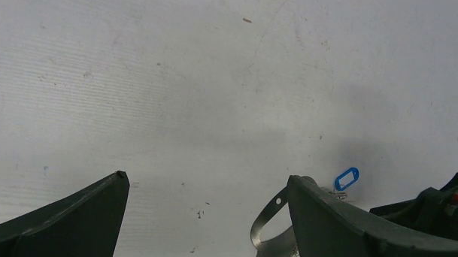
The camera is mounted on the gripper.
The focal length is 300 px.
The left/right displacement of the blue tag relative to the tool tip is 0.199m right.
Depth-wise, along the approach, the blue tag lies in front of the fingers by 0.160m.
